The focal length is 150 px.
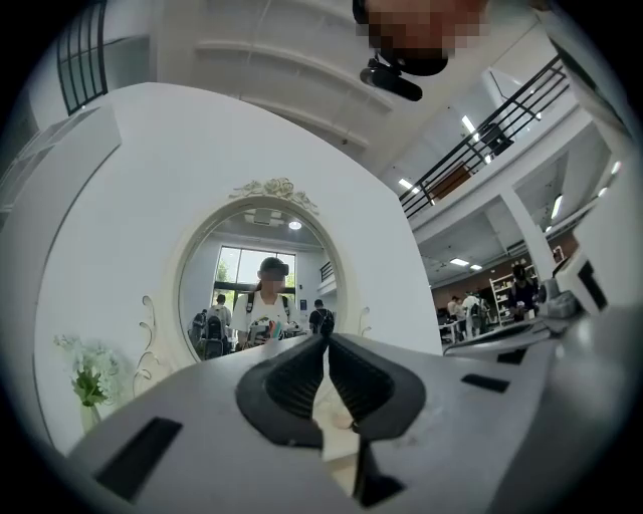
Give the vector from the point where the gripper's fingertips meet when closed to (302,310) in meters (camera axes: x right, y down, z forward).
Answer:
(-0.069, 0.102, 0.319)

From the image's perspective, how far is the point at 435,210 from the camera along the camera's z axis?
222.2 cm

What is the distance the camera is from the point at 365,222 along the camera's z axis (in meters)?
0.698

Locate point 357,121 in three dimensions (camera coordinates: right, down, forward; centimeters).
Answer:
(85.5, -348.2, 302.1)

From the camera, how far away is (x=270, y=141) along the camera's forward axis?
666mm

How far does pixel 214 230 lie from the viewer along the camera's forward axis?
40.1 cm

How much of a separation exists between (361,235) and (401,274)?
0.276m

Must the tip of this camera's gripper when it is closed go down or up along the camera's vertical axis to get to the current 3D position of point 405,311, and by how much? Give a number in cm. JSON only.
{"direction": "down", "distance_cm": 17.8}

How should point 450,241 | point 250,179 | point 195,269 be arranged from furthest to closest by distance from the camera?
point 450,241 → point 250,179 → point 195,269

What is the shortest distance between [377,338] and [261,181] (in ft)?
2.196

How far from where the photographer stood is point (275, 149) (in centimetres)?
64.8

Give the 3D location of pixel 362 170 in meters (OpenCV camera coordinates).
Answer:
(0.280, -0.641, 0.986)

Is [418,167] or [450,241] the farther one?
[418,167]

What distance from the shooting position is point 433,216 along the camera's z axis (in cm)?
224.5

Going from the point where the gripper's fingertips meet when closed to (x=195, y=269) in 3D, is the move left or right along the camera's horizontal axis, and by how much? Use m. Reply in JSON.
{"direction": "left", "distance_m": 0.358}

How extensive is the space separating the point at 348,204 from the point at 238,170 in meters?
0.497

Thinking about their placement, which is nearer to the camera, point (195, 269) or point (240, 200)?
point (195, 269)

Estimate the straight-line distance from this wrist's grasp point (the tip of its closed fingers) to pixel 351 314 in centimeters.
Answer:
34.2

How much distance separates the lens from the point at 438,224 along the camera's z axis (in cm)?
220.1

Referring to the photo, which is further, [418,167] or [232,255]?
[418,167]

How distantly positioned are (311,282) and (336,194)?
44.6 centimetres

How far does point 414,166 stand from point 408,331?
4899mm

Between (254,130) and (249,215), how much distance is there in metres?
0.628

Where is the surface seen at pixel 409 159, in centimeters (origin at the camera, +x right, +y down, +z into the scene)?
(243.8, -282.7, 349.6)

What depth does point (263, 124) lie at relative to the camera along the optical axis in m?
0.725

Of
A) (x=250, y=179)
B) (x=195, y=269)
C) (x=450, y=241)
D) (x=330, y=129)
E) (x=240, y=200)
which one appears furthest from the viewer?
(x=330, y=129)

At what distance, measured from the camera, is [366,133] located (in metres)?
3.229
